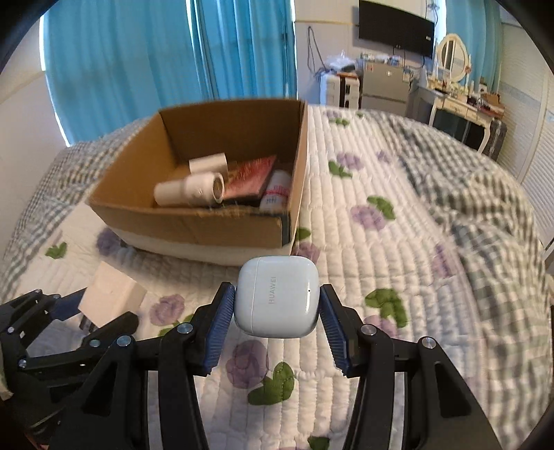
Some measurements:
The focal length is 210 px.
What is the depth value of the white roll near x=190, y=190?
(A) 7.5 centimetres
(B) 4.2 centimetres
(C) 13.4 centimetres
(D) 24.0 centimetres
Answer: (D) 24.0 centimetres
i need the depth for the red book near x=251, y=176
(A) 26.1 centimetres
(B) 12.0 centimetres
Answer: (A) 26.1 centimetres
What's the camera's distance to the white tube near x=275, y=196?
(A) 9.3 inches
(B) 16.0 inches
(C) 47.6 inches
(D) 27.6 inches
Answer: (A) 9.3 inches
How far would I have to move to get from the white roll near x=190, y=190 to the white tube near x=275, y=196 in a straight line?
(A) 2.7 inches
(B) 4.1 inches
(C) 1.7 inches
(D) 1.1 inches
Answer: (B) 4.1 inches
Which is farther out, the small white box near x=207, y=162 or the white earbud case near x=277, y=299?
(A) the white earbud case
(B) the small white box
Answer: (B) the small white box
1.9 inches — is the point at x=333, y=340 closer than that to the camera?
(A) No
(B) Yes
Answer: (A) No
